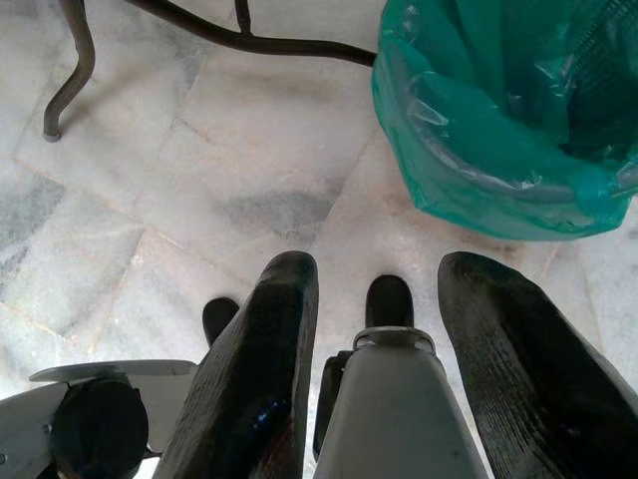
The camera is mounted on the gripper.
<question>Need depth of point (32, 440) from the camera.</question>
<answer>Around 10.4in.</answer>
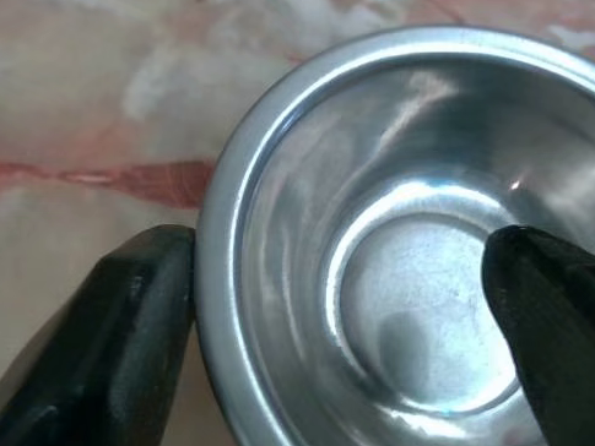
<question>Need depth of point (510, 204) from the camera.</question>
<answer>Around 5.4in.</answer>
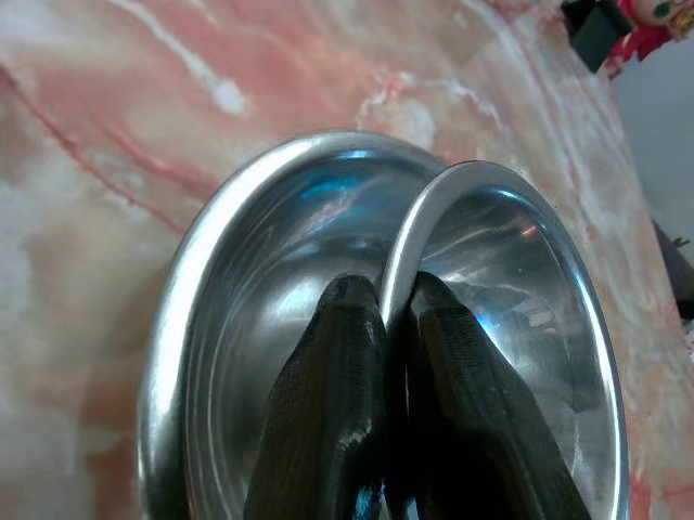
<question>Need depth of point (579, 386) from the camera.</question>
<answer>Around 6.2in.</answer>
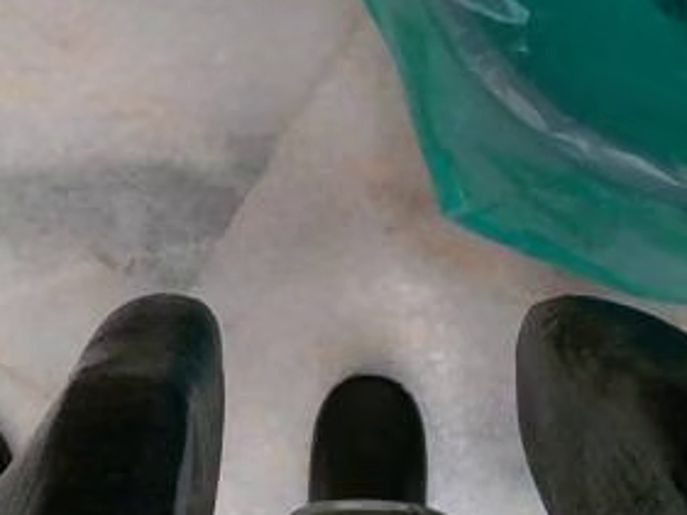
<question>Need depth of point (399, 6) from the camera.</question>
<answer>Around 15.8in.</answer>
